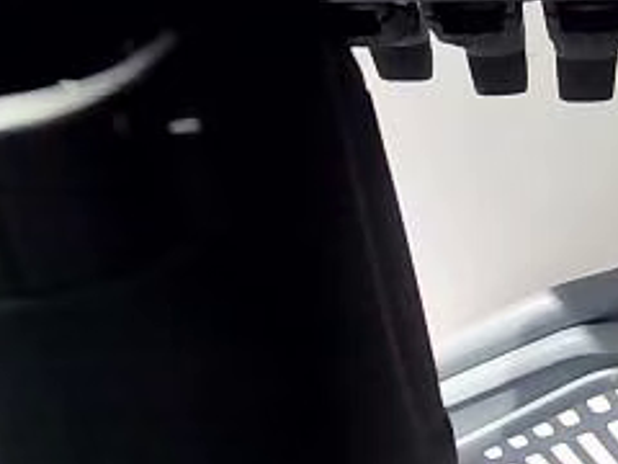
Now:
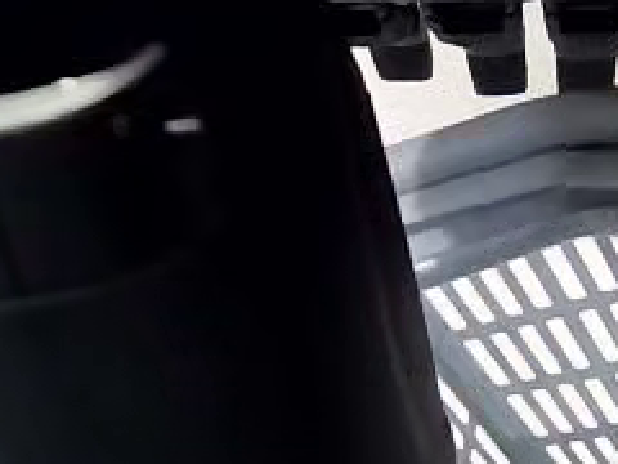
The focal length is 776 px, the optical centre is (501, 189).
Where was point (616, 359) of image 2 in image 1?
out of view
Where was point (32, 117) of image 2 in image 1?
on the gripper
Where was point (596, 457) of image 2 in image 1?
out of view
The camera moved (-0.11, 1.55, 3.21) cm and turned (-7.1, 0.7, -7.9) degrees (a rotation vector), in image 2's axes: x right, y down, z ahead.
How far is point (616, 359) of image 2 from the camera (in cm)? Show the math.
In image 1: out of view, so can't triangulate
Estimated depth ≈ 38.4 cm
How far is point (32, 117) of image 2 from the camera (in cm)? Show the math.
In image 1: it moves with the camera, so can't triangulate
Estimated depth ≈ 4.8 cm
